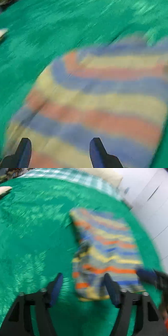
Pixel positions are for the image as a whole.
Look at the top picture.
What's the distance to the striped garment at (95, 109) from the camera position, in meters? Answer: 0.202m
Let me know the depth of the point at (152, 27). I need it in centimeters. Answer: 29.1cm
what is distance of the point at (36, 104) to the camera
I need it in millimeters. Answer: 240mm
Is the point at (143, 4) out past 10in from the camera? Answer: Yep
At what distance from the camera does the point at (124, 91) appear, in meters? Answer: 0.202m
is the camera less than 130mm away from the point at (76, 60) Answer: Nope
